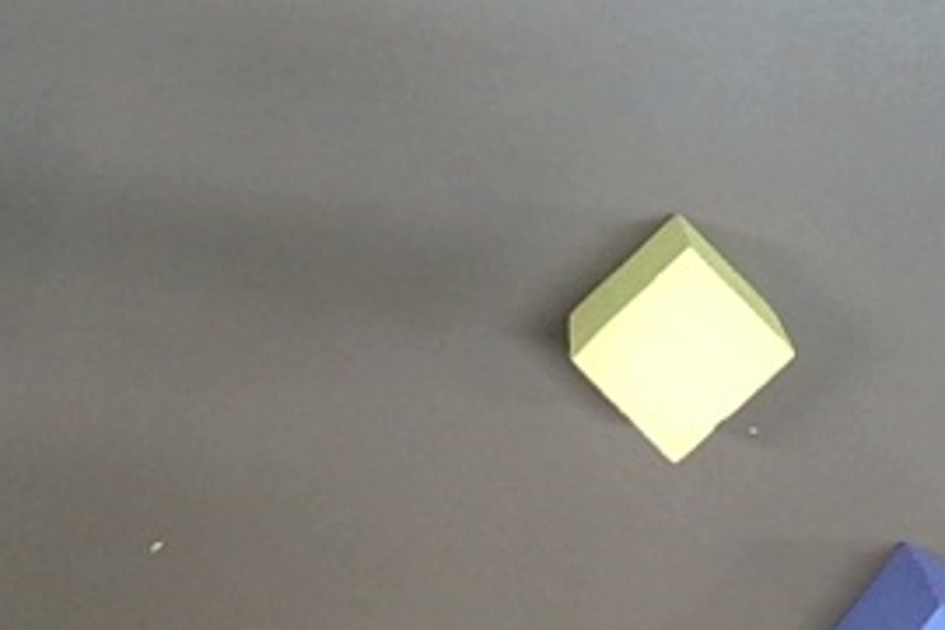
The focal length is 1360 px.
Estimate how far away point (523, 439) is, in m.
0.572
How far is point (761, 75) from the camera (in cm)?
54.1
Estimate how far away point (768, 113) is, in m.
0.544
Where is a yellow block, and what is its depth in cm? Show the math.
Location: (680, 341)
Endpoints: (611, 401), (741, 279)
Size in the image = √((741 - 611)² + (401 - 279)²) = 178 px
Actual size ≈ 6.7 cm
Distance from the camera = focal length × actual size / size in the image = 1360 × 6.7 / 178 = 51.2 cm
